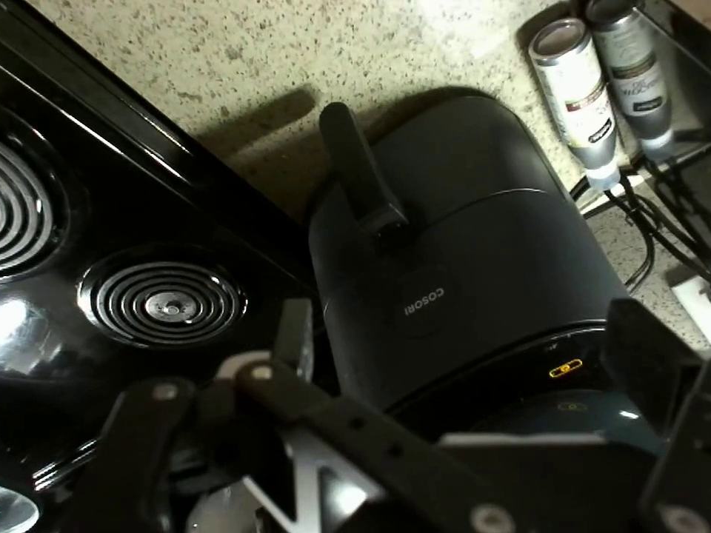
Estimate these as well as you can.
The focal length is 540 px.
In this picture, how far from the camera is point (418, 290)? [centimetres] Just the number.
42.7

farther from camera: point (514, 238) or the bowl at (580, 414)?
point (514, 238)

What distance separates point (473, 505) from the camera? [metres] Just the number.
0.071

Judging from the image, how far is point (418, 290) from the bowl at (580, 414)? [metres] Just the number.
0.145

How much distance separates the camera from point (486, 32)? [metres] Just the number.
0.506

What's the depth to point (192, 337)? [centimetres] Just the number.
66.2

